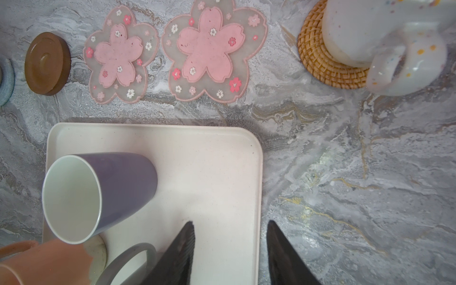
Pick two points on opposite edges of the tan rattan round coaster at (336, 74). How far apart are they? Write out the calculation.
Actual size ≈ 9.1 cm
Edge pixels: (306, 17), (349, 88)
Apparent size = √((349 - 306)² + (88 - 17)²) = 83 px
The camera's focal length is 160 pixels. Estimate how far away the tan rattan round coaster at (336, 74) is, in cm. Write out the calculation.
Distance = focal length · actual size / apparent size = 160 · 9.1 / 83 = 17.5 cm
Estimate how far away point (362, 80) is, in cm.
17.1
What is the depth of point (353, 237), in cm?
17.6
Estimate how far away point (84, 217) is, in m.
0.192
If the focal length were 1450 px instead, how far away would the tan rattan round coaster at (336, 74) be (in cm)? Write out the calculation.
Distance = focal length · actual size / apparent size = 1450 · 9.1 / 83 = 159.0 cm
